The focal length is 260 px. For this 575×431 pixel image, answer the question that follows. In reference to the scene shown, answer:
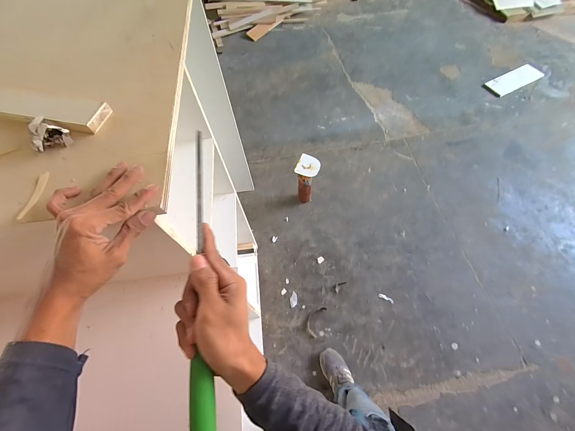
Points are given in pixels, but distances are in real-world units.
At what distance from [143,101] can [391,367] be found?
138.3cm

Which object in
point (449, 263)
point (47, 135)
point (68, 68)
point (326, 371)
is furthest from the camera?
point (449, 263)

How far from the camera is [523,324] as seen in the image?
1.24 m

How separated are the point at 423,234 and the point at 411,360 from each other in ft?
2.23

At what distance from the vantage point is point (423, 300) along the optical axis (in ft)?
4.42

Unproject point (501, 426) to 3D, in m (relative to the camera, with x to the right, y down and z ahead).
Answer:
(0.887, 0.874, 1.077)

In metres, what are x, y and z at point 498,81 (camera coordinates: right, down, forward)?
(1.714, -1.087, 2.110)

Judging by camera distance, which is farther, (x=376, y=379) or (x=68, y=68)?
(x=376, y=379)

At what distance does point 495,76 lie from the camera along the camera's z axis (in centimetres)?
215.4

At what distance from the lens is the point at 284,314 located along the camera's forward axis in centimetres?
133.1

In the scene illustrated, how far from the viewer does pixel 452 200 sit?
1.60 meters

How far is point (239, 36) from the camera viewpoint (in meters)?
2.39

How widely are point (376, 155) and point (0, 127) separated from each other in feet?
5.73

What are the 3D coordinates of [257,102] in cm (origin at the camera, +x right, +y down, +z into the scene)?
(-22.9, -87.6, 202.4)

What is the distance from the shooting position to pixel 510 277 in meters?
1.37

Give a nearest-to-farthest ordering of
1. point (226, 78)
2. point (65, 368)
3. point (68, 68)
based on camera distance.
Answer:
point (65, 368)
point (68, 68)
point (226, 78)

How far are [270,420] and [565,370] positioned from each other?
1592 mm

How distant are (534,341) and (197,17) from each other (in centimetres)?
191.0

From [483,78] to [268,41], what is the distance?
1.86 metres

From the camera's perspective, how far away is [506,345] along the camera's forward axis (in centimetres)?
122.1

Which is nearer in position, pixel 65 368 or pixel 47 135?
pixel 65 368

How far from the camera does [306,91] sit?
208.2 cm

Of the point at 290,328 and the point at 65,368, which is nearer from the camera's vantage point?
the point at 65,368
